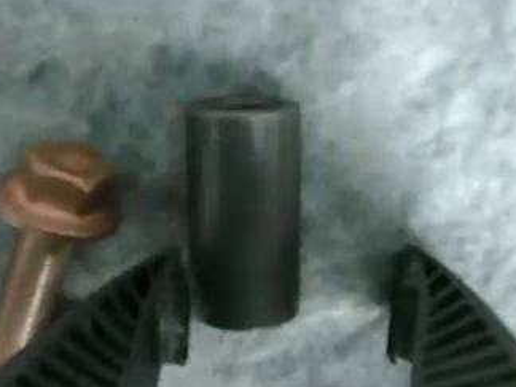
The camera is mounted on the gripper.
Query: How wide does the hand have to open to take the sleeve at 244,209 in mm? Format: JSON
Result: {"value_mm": 19}
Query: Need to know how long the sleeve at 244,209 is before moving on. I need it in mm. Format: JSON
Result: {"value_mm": 40}
